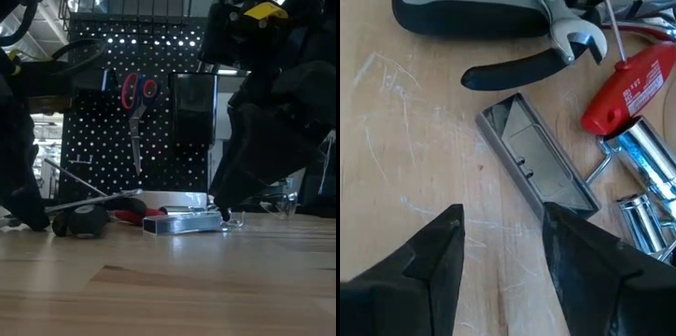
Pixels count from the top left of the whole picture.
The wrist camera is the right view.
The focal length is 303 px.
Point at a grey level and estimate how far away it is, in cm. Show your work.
Location: (536, 158)
Endpoints: (513, 179), (561, 146)
Size in pixels = sqrt((561 - 513)^2 + (179 - 146)^2) = 58 px
Actual size: about 2.6 cm
Depth = focal length * actual size / size in pixels = 303 * 2.6 / 58 = 13.6 cm
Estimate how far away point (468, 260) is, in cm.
12.5
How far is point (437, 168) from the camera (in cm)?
13.0
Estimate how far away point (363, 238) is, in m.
0.116
